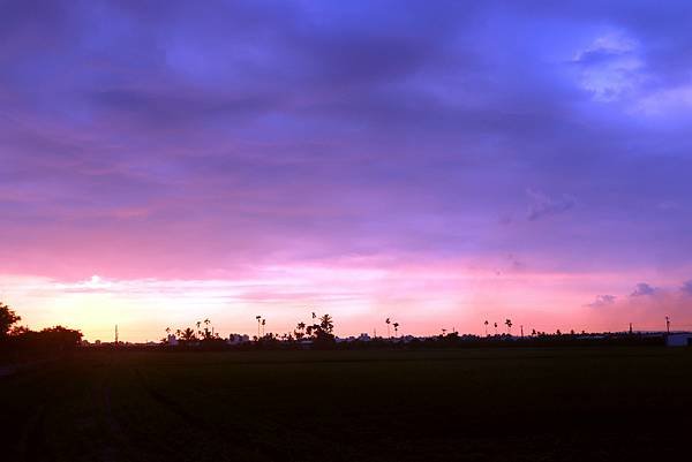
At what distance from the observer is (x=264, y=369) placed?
77562 mm

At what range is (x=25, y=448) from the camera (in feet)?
73.0

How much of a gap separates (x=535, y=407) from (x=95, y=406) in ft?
76.5

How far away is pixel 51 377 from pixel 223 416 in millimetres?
41953

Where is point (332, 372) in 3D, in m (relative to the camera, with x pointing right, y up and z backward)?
(-1.37, -14.63, -67.69)

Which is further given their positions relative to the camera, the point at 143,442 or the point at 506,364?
the point at 506,364

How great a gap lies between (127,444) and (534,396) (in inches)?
894

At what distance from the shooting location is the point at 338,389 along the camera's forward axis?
147 ft

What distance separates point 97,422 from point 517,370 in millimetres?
43842

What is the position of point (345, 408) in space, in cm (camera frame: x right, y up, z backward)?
(-3, -895, -3306)

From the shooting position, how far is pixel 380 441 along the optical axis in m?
22.9

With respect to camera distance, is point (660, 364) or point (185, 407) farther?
point (660, 364)

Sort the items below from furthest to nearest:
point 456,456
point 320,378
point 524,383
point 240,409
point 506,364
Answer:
point 506,364 > point 320,378 > point 524,383 > point 240,409 > point 456,456

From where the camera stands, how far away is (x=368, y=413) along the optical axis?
30.8 metres

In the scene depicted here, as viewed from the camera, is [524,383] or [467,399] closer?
[467,399]

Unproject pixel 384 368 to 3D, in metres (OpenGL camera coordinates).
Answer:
(4.38, -15.56, -74.38)

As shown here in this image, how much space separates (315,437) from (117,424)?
9773mm

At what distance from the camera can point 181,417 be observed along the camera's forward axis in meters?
30.5

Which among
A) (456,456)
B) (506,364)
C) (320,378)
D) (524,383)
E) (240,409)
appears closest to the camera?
(456,456)

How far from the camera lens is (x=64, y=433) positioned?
1003 inches

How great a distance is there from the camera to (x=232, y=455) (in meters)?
20.4

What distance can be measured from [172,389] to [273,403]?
14.0 meters

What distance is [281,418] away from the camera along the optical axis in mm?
29516
